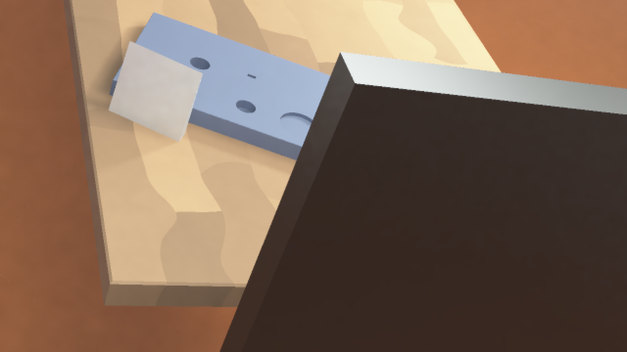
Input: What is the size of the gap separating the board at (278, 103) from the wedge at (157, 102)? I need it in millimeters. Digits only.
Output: 10
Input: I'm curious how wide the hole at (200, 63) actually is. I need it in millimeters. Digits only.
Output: 22
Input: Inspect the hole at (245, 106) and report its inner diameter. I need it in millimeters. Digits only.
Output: 21
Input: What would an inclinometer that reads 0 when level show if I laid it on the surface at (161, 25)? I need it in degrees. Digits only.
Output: 0
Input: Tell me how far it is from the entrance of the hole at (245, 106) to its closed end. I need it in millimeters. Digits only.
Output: 10
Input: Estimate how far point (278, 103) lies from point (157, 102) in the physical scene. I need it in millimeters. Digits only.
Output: 141
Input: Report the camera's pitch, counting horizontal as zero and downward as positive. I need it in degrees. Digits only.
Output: 37
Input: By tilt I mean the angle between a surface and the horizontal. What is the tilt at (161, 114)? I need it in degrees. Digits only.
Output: 79
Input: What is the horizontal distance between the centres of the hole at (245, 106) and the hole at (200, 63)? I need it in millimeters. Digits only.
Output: 77
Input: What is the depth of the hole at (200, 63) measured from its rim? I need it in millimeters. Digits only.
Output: 12
